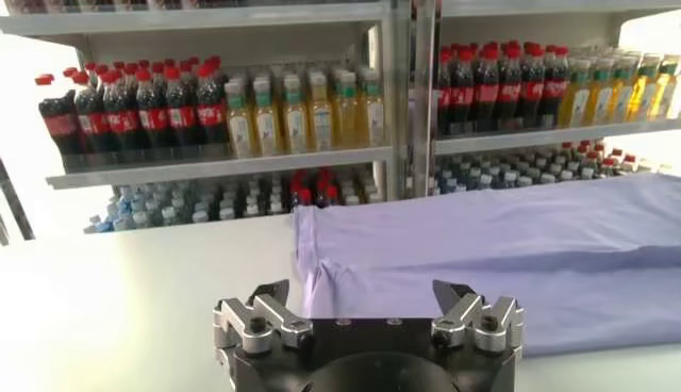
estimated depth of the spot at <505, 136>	39.8 inches
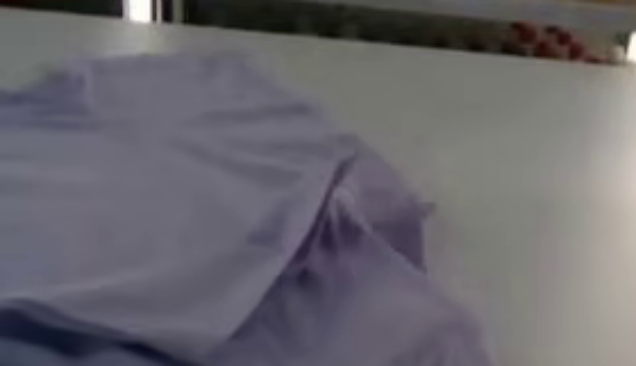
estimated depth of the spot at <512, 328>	13.3 inches
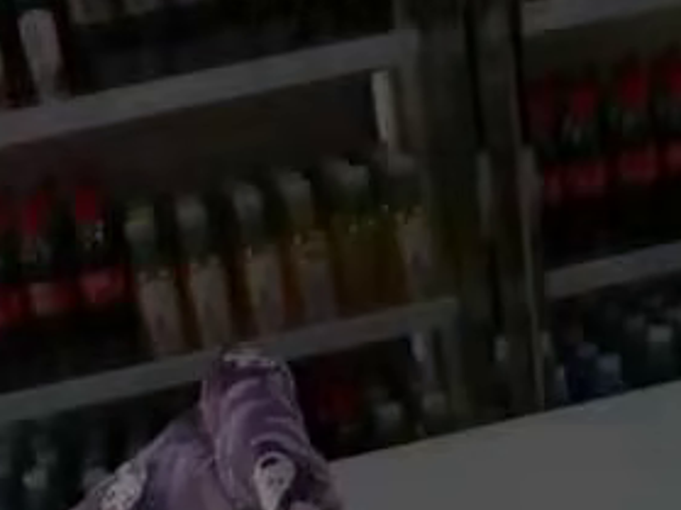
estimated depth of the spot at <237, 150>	54.5 inches
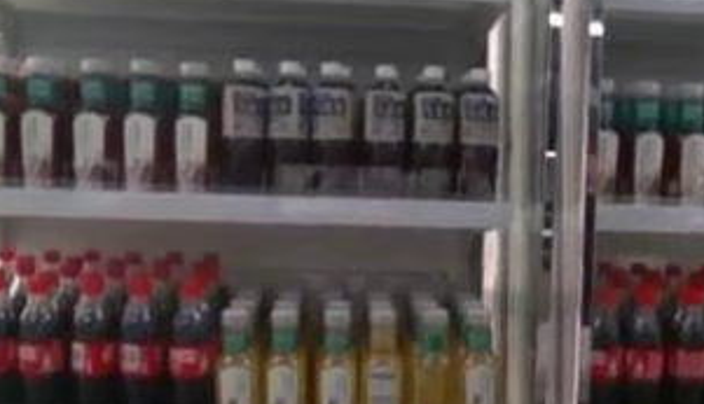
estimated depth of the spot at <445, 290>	52.0 inches
